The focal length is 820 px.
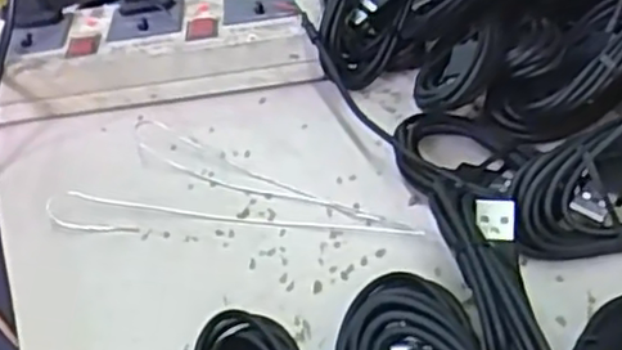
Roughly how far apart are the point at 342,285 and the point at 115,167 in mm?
125

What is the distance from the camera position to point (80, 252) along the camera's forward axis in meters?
0.32

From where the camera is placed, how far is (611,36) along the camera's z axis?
1.042ft

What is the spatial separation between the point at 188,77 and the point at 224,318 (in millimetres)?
159

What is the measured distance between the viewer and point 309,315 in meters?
0.28

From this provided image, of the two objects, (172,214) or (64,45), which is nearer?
(172,214)

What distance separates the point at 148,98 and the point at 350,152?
0.355 ft

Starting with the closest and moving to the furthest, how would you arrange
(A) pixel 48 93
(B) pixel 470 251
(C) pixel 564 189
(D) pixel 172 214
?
(B) pixel 470 251 → (C) pixel 564 189 → (D) pixel 172 214 → (A) pixel 48 93

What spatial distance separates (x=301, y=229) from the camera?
1.022 feet

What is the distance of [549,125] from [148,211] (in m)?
0.16

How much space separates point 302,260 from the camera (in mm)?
298

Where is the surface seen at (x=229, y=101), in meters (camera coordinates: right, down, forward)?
(-0.039, -0.035, 0.388)

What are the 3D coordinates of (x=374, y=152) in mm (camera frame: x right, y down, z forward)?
(26, -9, 342)

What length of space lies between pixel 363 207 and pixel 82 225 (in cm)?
11.1

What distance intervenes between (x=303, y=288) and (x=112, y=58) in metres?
0.15

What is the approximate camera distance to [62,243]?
0.32m

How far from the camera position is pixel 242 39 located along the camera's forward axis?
1.239 feet

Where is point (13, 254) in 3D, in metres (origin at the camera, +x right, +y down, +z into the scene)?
(-0.115, 0.031, 0.317)

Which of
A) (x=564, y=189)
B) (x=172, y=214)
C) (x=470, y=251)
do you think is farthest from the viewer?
(x=172, y=214)

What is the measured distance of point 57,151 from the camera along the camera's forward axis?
375 mm

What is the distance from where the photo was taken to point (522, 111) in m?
0.32

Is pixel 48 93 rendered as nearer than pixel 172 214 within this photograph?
No

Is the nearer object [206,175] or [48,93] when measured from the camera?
[206,175]
